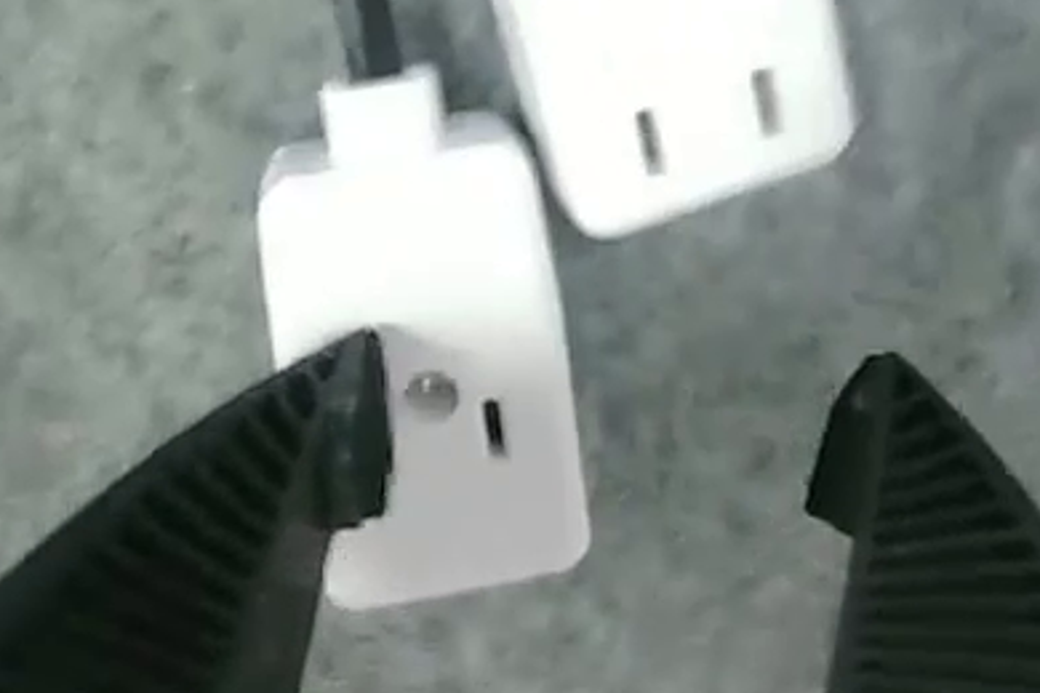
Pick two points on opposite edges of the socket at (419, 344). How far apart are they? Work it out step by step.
Real size ≈ 5.5 cm
Edge pixels: (371, 84), (465, 589)
Size in the image = √((465 − 371)² + (589 − 84)²) = 514 px
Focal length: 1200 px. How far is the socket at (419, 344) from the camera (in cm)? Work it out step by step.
Depth = focal length × real size ÷ size in the image = 1200 × 5.5 ÷ 514 = 12.8 cm
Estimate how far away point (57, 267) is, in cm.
13.4
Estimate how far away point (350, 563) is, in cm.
12.6
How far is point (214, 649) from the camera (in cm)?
8.9
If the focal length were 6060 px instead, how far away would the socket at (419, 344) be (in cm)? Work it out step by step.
Depth = focal length × real size ÷ size in the image = 6060 × 5.5 ÷ 514 = 64.8 cm
